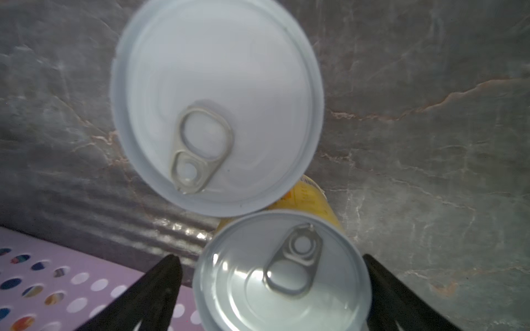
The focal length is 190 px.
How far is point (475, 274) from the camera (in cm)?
13.8
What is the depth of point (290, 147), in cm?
6.4
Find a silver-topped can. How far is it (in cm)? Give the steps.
Location: (280, 276)
Opposite edges: (195, 270), (367, 270)
Apparent size = 367 - 195 = 172 px
True size: about 7.1 cm
Distance from the camera = focal length * true size / apparent size = 190 * 7.1 / 172 = 7.8 cm
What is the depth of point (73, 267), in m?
0.139
